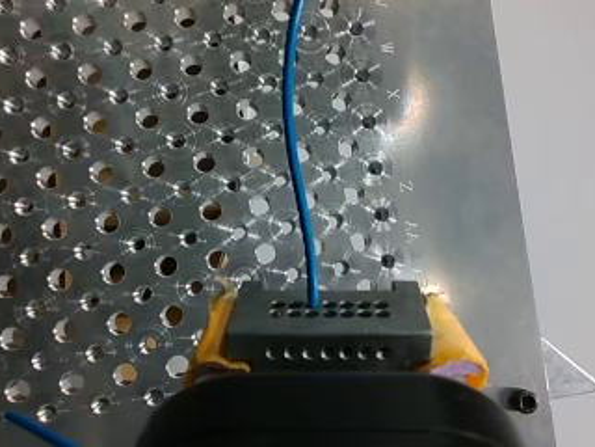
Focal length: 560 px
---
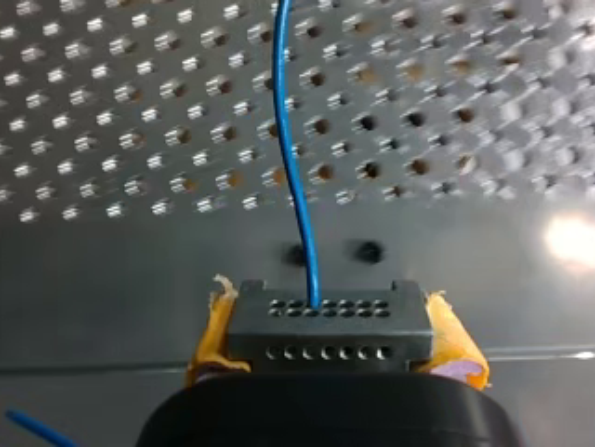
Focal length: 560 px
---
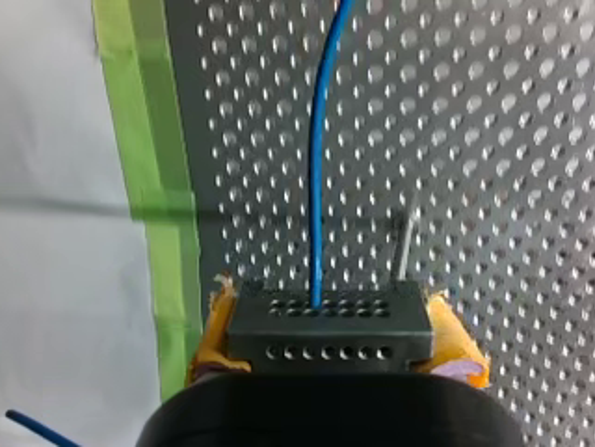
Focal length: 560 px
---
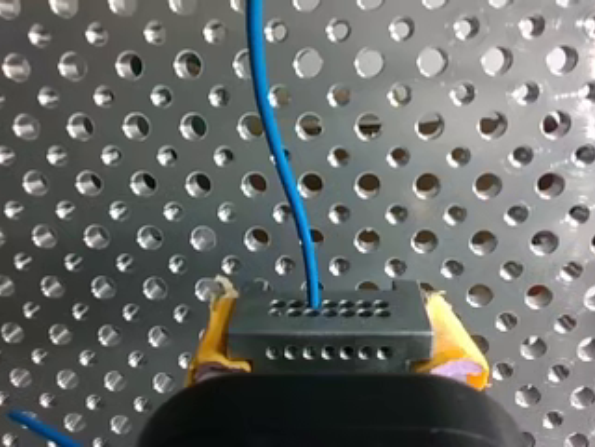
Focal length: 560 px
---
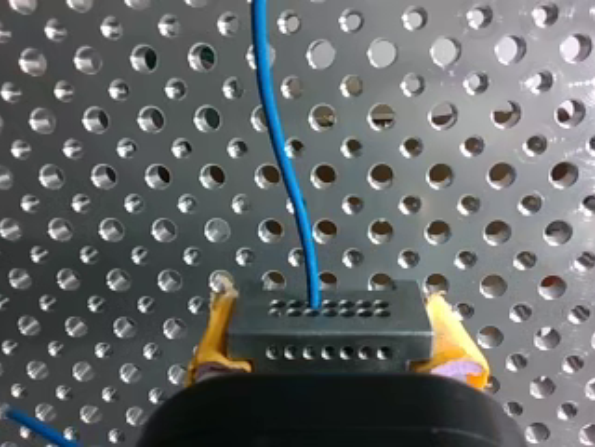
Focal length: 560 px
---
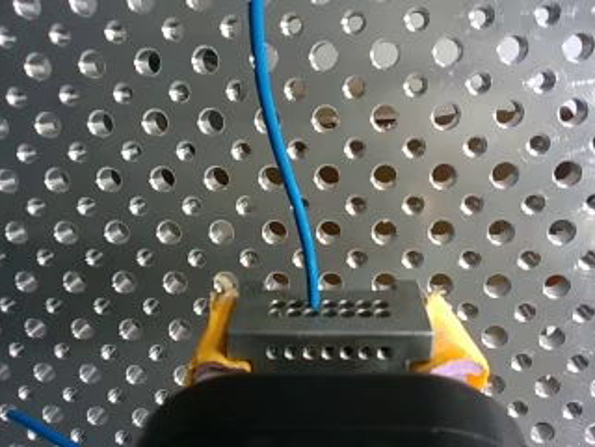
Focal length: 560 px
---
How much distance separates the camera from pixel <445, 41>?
181mm.
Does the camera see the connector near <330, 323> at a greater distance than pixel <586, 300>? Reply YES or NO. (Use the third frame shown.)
NO.
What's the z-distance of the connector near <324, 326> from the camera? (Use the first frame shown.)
110mm.
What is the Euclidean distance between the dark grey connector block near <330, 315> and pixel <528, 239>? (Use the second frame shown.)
140mm.
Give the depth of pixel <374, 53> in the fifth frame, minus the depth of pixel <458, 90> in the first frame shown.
-59mm.
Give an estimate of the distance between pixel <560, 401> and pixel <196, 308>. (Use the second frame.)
157mm.
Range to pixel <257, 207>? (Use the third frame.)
398mm.
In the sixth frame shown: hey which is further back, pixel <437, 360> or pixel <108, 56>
Pixel <108, 56>.
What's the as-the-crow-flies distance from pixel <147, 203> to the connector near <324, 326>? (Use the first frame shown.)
137mm.
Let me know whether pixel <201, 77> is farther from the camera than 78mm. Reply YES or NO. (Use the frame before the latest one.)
YES.
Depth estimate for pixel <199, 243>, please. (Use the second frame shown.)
242mm.
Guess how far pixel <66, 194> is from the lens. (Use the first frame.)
225mm.
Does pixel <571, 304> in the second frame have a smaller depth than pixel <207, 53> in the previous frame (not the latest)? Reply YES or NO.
NO.
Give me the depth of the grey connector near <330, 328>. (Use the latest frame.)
112mm.
